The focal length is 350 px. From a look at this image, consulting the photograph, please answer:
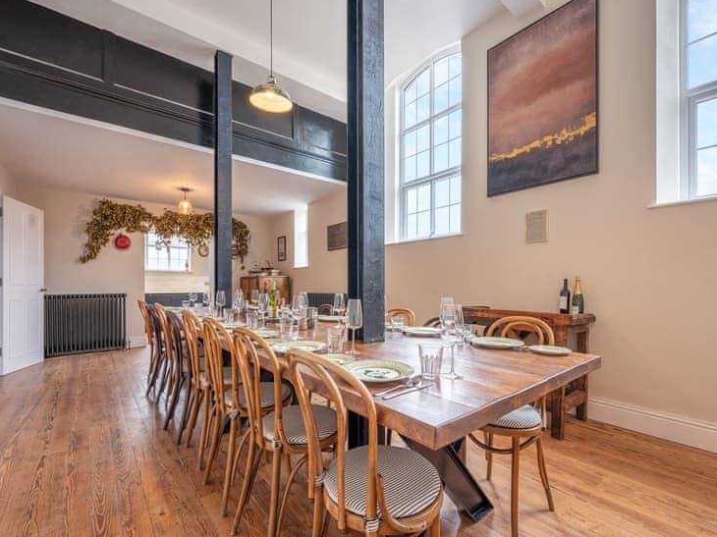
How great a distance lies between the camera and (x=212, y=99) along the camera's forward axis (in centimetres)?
414

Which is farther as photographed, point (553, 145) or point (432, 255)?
point (432, 255)

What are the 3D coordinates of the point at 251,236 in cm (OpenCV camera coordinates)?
(-222, -66, 744)

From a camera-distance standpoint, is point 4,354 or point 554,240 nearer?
point 554,240

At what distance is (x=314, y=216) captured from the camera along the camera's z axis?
21.0 ft

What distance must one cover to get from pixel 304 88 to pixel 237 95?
84 cm

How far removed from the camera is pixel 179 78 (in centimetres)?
397

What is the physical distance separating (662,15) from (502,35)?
49.9 inches

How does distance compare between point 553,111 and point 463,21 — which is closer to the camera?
point 553,111

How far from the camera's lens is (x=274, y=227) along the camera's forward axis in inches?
298

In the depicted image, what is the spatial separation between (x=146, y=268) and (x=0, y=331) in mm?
2830

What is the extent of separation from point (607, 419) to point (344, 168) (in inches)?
171

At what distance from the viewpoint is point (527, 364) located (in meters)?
1.36

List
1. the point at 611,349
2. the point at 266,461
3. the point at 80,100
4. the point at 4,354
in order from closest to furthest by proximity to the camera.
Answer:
1. the point at 266,461
2. the point at 611,349
3. the point at 80,100
4. the point at 4,354

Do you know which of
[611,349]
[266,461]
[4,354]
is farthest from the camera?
[4,354]

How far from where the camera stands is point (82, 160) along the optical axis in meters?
4.26

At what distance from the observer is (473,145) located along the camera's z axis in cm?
362

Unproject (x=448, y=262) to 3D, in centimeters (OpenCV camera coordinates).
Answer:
(98, -6, 382)

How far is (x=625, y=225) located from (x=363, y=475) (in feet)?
8.65

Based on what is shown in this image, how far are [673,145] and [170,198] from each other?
6.49 m

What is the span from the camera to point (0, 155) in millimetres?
4166

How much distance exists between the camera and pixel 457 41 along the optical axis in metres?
3.92

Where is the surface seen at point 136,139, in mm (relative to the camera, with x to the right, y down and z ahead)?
(-2273, -1309, 3699)
